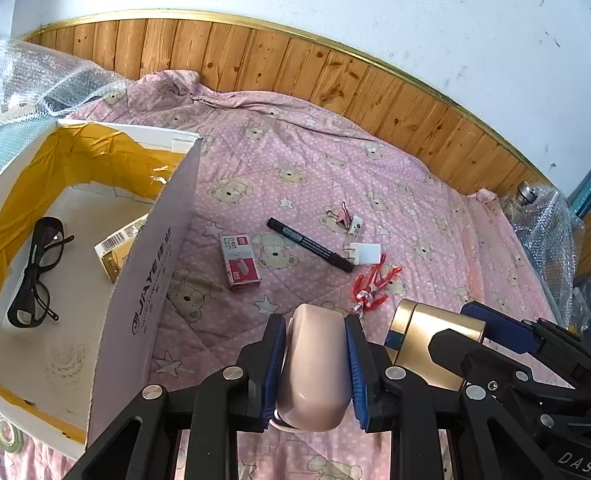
Seen from the camera, pixel column 290, row 260 lies at a depth of 35 centimetres.
The distance separating pixel column 342, row 24 and pixel column 381, row 364 is roughly 63 centimetres.
The segment joining pixel column 290, row 260 and pixel column 326, row 83 has a length of 44 centimetres.
The distance between the lens and pixel column 524, row 346 is 11 centimetres.
The camera's distance to pixel column 326, row 83 comes out to 54 centimetres.
Of pixel column 366, row 36 and pixel column 381, row 364, the one farther from the camera is pixel column 366, row 36.
From pixel column 524, row 346 to pixel column 347, row 432 it is 20 centimetres.
